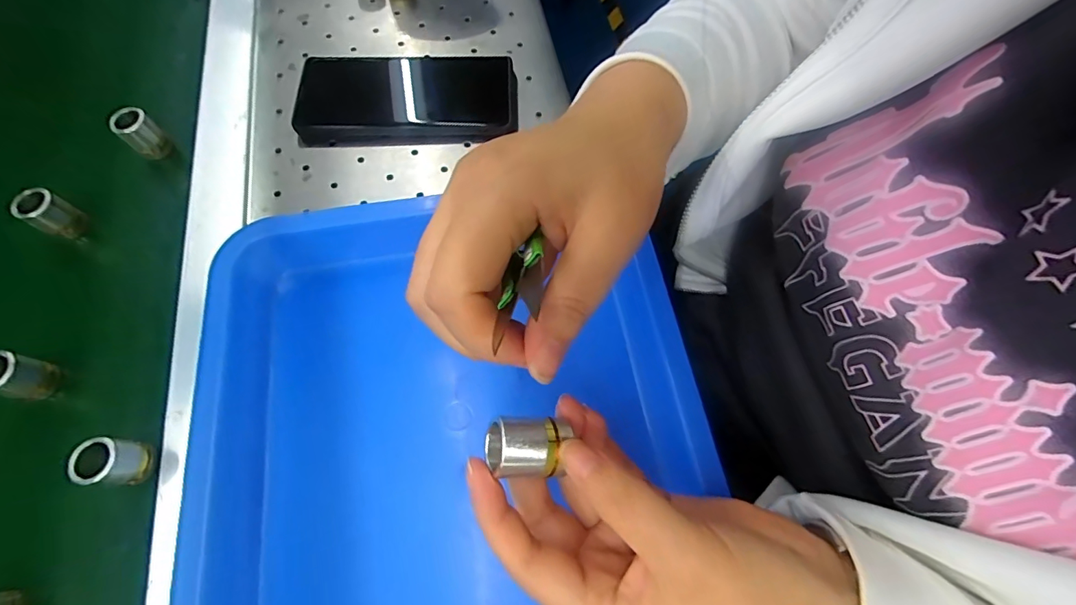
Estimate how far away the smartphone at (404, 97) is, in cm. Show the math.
Edge pixels: (296, 101), (517, 101)
Actual size across the view ≈ 17.3 cm
Size in pixels = 517 - 296 = 221 px
Focal length ≈ 470 px
Distance from the camera = focal length · actual size / size in pixels = 470 · 17.3 / 221 = 36.8 cm
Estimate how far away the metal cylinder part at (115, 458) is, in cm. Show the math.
Edge pixels: (66, 461), (154, 461)
Actual size across the view ≈ 4.6 cm
Size in pixels = 154 - 66 = 88 px
Distance from the camera = focal length · actual size / size in pixels = 470 · 4.6 / 88 = 24.6 cm
